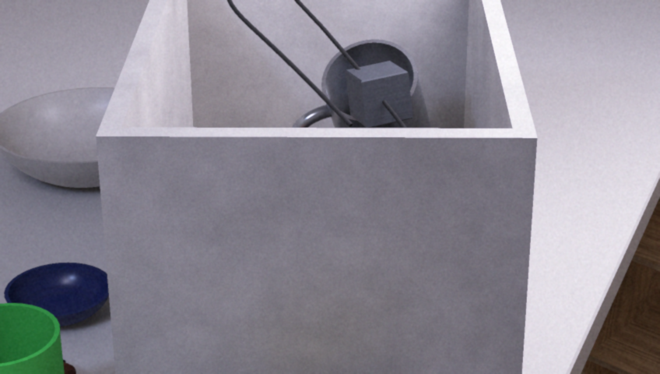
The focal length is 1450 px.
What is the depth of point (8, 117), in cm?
133.4
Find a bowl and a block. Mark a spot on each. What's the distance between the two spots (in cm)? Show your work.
Bowl: at (61, 290), depth ≈ 112.0 cm
Block: at (378, 89), depth ≈ 102.8 cm
Offset across the image ≈ 28.4 cm
Depth offset = 112.0 - 102.8 = 9.2 cm
Straight-line distance = sqrt(offset across the image^2 + depth offset^2) = sqrt(28.4^2 + 9.2^2) = 29.9 cm
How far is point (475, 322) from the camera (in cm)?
90.7
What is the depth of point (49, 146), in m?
1.351
